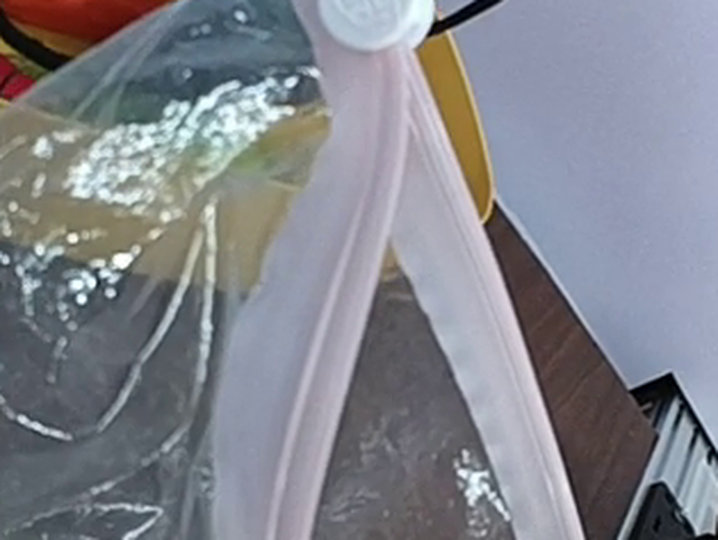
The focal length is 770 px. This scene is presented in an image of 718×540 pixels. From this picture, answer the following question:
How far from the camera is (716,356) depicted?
2.116ft

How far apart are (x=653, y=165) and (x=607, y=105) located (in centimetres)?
6.1

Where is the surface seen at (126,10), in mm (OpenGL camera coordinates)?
(-123, 142, -386)

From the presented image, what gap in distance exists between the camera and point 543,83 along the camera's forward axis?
61.6cm

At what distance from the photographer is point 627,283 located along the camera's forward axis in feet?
2.159

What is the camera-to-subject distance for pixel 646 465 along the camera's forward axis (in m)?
0.601

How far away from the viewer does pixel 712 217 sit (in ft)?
1.952

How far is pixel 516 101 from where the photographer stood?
634mm

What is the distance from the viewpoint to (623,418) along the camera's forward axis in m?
0.611

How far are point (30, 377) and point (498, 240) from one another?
1.352ft

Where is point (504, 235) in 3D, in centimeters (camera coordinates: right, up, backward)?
(11.8, 2.8, -61.5)

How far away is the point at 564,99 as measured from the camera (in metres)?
0.614

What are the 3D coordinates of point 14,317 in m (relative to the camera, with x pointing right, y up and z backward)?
(-0.135, -0.018, -0.280)

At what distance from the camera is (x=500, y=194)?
680 mm
